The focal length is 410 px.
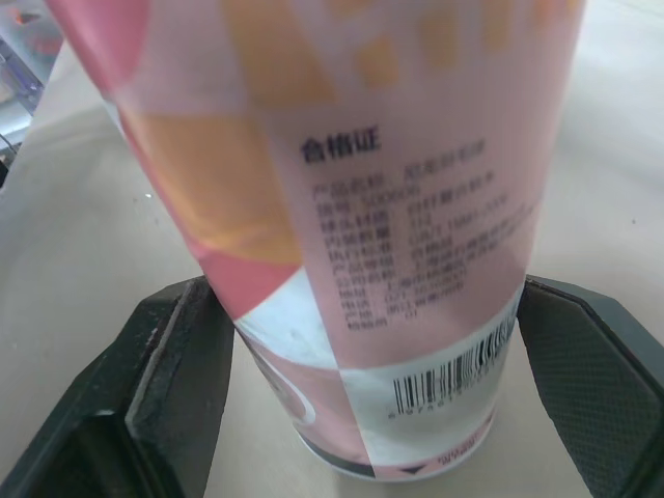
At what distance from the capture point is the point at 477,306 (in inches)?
2.42

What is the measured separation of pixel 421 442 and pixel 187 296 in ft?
0.173

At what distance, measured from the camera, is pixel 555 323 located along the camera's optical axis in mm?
76

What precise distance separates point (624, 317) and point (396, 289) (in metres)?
0.042

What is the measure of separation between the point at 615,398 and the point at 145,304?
0.254 ft

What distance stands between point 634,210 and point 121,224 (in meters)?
0.207

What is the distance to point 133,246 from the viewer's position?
0.577 feet

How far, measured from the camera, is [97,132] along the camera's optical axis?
271 mm

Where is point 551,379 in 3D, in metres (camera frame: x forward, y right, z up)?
(0.078, 0.042, -0.025)

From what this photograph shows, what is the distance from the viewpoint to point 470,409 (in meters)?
0.077

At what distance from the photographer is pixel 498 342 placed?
2.82 inches

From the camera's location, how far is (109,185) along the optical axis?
0.219m

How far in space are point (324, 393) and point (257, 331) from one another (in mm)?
16

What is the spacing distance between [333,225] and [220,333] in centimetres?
4.3

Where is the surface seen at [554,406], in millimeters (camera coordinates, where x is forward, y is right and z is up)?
(78, 43, -30)

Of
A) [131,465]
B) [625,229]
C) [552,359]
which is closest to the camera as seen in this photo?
[131,465]

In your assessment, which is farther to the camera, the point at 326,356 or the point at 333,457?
the point at 333,457

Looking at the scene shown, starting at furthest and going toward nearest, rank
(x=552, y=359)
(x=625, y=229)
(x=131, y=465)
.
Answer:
1. (x=625, y=229)
2. (x=552, y=359)
3. (x=131, y=465)

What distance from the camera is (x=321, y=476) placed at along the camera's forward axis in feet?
0.315

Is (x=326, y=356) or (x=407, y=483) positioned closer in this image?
(x=326, y=356)

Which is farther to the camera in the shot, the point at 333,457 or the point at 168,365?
the point at 333,457

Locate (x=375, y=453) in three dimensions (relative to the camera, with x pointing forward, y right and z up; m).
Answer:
(0.081, 0.008, -0.041)

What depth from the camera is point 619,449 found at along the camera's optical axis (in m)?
0.061
